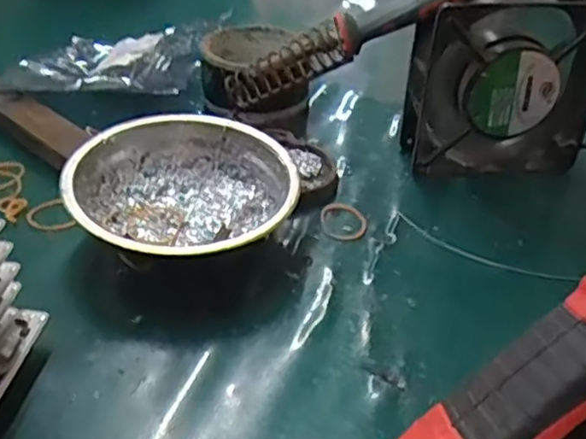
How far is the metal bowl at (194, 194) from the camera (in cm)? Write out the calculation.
Edges: (58, 186), (300, 186)
True span ≈ 14.0 cm
Apparent span = 300 − 58 = 242 px
Focal length ≈ 660 px
Distance from the camera = focal length × true span ÷ apparent span = 660 × 14.0 ÷ 242 = 38.2 cm
